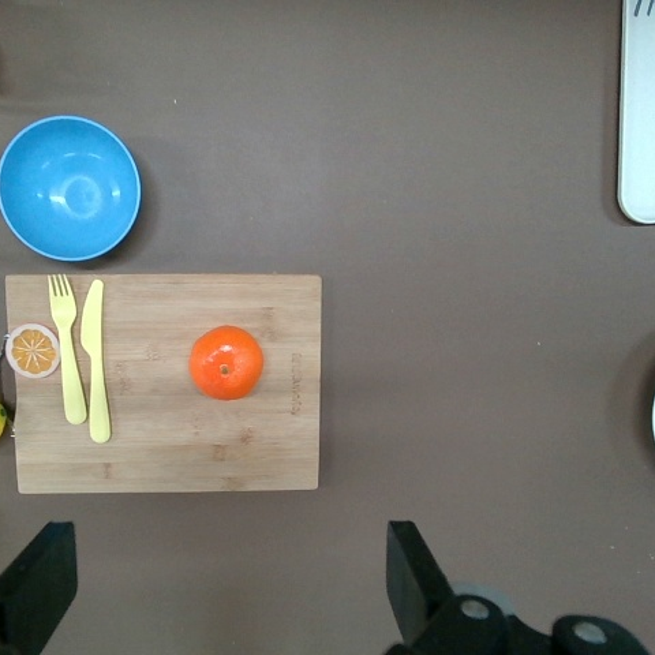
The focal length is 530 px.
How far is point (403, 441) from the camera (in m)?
0.604
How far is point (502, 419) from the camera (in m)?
0.607
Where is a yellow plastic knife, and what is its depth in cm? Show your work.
Pixel: (90, 328)
Edges: (90, 286), (98, 442)
Size in pixels = √((98 − 90)² + (442 − 286)²) = 156 px
Physical size ≈ 16.8 cm
Distance from the camera = focal length × physical size ÷ size in pixels = 530 × 16.8 ÷ 156 = 57.1 cm
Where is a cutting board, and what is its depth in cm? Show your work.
Pixel: (178, 440)
Edges: (17, 384), (318, 384)
Size in pixels = 318 − 17 = 301 px
Physical size ≈ 32.2 cm
Distance from the camera = focal length × physical size ÷ size in pixels = 530 × 32.2 ÷ 301 = 56.7 cm
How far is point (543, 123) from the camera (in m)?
0.569
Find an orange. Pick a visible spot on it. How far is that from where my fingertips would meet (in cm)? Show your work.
Where the fingertips would meet: at (233, 533), depth ≈ 16.4 cm
Orange: at (227, 360), depth ≈ 51.1 cm
Forward = object depth − fingertip depth = 51.1 − 16.4 = 34.7 cm
Right of the fingertips ≈ -2.8 cm
Down from the fingertips ≈ -3.6 cm
Distance = √(forward² + right² + down²) = √(34.7² + (-2.8)² + (-3.6)²) = 35.0 cm
